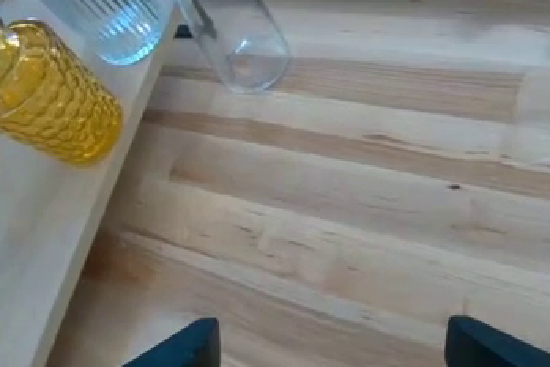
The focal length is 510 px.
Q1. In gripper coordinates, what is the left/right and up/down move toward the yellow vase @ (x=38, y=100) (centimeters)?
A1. left 16.2 cm / up 3.4 cm

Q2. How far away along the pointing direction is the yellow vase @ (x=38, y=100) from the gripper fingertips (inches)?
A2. approximately 8.5 in

